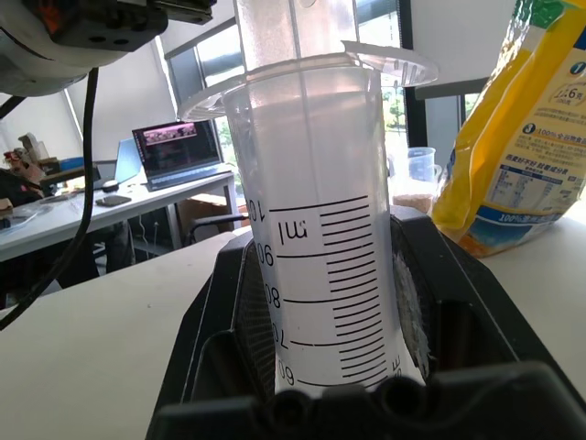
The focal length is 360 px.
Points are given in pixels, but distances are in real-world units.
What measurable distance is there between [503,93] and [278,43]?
294 millimetres

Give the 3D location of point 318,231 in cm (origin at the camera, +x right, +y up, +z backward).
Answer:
(0.6, -0.2, -7.4)

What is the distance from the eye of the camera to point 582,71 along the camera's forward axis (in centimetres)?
27.7

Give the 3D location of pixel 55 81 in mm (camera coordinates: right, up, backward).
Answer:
(-121, 73, -187)

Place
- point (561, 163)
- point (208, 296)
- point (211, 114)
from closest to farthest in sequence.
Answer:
point (208, 296), point (211, 114), point (561, 163)

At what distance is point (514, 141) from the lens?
31.3 centimetres

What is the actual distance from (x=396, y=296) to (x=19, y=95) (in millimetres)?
227

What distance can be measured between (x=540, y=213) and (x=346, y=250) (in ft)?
1.160

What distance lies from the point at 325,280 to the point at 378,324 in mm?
18

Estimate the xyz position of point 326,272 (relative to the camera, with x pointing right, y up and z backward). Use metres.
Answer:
(0.008, -0.011, -0.076)

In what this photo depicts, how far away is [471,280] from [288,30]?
0.060 m

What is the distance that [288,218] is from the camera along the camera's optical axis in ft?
0.247

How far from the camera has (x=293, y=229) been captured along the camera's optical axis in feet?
0.248

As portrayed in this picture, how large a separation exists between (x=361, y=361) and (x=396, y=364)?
1.1cm

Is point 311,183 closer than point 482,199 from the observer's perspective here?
Yes

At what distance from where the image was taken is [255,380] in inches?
2.62

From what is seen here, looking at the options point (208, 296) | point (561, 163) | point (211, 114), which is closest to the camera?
point (208, 296)

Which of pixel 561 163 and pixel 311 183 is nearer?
pixel 311 183

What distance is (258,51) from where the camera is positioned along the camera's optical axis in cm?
7.7

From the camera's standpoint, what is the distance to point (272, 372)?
0.259 feet

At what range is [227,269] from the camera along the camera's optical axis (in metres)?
0.078

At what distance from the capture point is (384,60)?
2.97 inches
